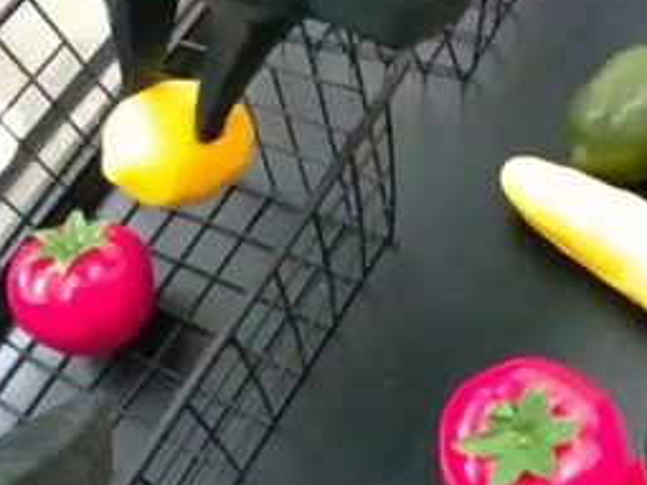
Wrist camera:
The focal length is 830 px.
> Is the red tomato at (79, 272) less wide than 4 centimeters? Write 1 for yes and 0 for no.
0
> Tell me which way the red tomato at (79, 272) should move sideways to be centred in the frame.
Right.
